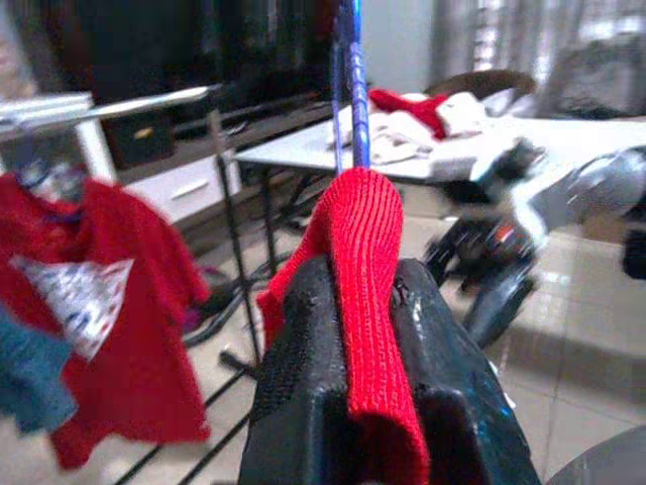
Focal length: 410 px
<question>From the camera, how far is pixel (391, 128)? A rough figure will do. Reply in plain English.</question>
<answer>Relative to the camera, pixel (391, 128) sits at a depth of 98 cm.</answer>
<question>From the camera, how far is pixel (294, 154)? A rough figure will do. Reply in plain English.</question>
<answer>Relative to the camera, pixel (294, 154) sits at a depth of 108 cm.</answer>
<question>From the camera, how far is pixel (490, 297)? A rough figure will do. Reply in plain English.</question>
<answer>Relative to the camera, pixel (490, 297) sits at a depth of 28 cm.</answer>
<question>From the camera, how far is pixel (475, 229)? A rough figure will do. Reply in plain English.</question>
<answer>Relative to the camera, pixel (475, 229) sits at a depth of 30 cm.</answer>
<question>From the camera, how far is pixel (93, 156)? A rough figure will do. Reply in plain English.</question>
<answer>Relative to the camera, pixel (93, 156) sits at a depth of 128 cm.</answer>
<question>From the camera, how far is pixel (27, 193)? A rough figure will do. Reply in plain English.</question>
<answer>Relative to the camera, pixel (27, 193) sits at a depth of 70 cm.</answer>
